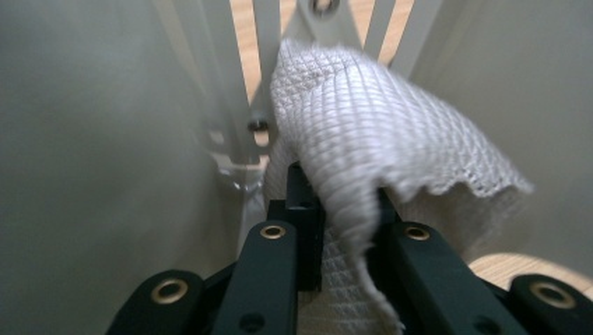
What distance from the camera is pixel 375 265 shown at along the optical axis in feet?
0.25

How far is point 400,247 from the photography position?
0.07m

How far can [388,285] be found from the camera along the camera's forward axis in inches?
2.84

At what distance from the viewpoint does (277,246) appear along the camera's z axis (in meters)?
0.07

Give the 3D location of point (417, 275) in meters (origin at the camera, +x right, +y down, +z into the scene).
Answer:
(0.024, 0.021, 0.059)

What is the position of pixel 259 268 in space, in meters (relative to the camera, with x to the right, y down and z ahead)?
(-0.008, 0.020, 0.061)

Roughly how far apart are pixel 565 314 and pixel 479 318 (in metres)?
0.02

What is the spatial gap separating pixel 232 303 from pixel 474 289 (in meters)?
0.04

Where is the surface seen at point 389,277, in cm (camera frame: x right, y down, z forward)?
(2.2, 2.6, 7.2)

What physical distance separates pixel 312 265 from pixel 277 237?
1.8 centimetres

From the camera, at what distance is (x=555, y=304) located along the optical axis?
54 millimetres

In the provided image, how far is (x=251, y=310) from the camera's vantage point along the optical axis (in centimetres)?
5.1

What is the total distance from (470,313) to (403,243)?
0.80 inches

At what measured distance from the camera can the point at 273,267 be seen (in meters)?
0.06

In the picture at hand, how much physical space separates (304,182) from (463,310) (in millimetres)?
52

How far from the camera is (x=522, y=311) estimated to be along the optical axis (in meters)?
0.06

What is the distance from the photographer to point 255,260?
0.209 ft

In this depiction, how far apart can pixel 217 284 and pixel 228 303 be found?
0.055 ft
